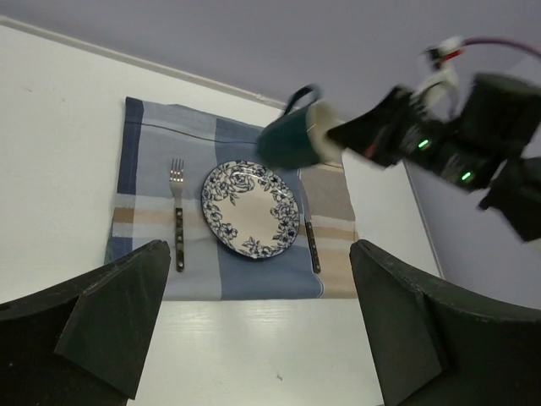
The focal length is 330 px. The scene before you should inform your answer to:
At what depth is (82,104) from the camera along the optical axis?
598mm

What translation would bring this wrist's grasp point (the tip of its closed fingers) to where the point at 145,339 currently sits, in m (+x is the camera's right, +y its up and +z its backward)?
(-0.042, -0.033, 0.027)

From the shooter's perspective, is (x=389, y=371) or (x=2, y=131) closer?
(x=389, y=371)

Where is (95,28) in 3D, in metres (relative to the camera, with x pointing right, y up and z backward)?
(-0.353, 0.358, -0.653)

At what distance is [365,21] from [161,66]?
0.454 m

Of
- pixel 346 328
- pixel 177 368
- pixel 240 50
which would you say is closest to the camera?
pixel 177 368

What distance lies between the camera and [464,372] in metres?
0.064

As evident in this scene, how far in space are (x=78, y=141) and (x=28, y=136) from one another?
70 mm

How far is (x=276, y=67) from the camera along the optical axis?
78.6 cm

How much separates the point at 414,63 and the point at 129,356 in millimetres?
910

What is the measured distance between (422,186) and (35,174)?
0.988 meters

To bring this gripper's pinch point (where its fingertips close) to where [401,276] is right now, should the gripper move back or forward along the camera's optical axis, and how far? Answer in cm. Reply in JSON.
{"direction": "back", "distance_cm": 5.2}

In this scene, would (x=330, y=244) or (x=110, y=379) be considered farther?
(x=330, y=244)

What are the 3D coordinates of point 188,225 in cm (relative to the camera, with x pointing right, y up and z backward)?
(-15.0, -3.1, -59.0)

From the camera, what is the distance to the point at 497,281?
81.4 centimetres

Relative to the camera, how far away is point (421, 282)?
0.303 feet

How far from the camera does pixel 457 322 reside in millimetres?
65

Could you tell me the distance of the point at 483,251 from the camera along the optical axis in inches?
33.52

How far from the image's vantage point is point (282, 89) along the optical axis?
2.800 feet

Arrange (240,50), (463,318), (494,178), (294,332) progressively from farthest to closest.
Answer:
(240,50), (294,332), (494,178), (463,318)

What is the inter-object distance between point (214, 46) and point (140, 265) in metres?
0.711

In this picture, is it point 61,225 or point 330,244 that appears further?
point 330,244

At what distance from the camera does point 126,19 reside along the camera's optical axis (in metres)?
0.645

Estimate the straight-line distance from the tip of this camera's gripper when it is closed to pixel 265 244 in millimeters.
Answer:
502

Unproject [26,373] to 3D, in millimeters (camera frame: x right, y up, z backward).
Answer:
(-49, -33, -65)

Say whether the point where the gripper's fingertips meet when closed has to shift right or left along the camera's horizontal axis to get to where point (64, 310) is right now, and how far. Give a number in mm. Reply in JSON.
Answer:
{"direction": "left", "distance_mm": 43}

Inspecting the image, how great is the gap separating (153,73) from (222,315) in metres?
0.527
